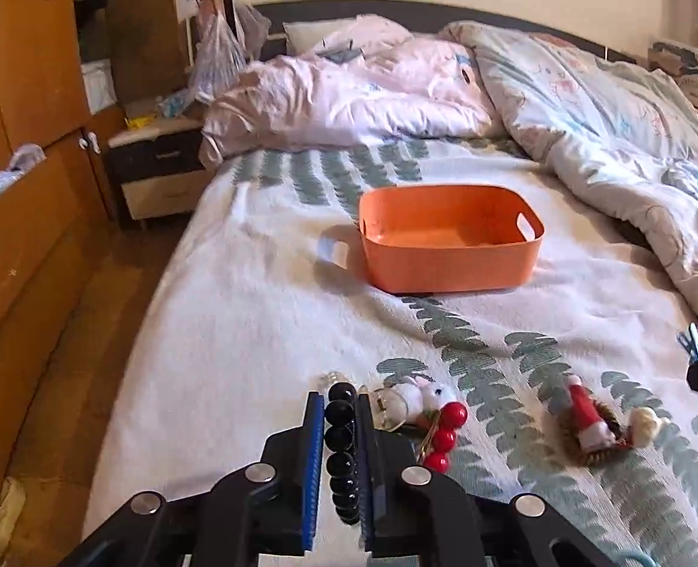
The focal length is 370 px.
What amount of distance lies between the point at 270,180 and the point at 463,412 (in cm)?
53.1

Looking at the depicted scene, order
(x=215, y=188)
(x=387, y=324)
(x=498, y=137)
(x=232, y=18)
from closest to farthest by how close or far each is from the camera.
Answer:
(x=387, y=324) < (x=215, y=188) < (x=498, y=137) < (x=232, y=18)

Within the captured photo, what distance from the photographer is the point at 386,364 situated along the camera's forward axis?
317mm

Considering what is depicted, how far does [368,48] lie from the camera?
97.3 centimetres

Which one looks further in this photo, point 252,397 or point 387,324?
point 387,324

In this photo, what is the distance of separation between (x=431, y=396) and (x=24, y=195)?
3.052ft

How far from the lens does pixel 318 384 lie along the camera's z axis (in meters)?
0.291

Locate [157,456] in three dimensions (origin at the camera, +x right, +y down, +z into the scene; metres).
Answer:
(-0.151, 0.134, 0.240)

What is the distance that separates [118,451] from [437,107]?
882mm

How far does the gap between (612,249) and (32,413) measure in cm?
132.5

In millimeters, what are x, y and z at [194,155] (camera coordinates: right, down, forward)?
(-557, -481, 1220)

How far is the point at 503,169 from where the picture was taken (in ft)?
2.222

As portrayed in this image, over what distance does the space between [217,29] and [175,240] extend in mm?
820

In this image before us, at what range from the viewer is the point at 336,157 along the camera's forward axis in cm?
72.2

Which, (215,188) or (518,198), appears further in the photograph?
(215,188)

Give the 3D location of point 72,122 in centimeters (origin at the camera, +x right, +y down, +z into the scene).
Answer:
(-95.7, -59.5, 94.0)

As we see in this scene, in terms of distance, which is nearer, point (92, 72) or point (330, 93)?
point (330, 93)

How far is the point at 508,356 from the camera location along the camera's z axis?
1.022ft

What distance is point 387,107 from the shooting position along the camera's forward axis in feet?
2.428

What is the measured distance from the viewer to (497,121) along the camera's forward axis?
2.725ft

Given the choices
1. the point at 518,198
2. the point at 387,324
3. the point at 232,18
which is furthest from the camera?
the point at 232,18

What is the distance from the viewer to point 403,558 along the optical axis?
0.185m

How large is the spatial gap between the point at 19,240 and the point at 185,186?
768mm
